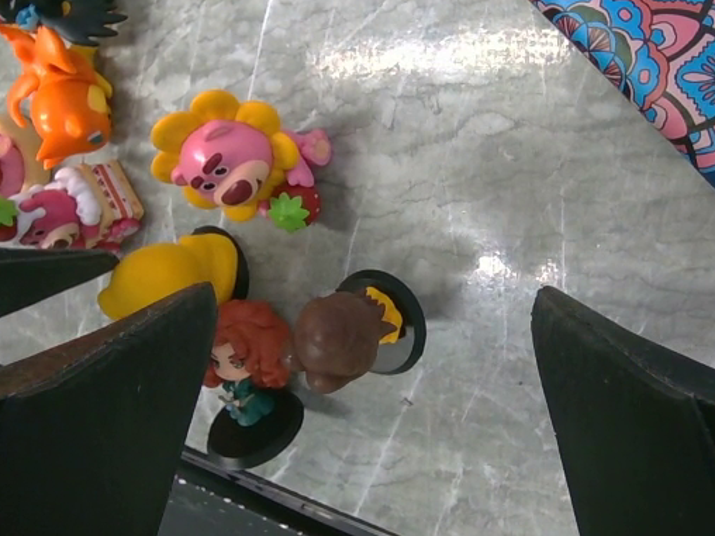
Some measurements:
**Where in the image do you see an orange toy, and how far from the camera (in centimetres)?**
(62, 99), 28cm

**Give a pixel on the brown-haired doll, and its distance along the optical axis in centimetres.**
(344, 342), 18cm

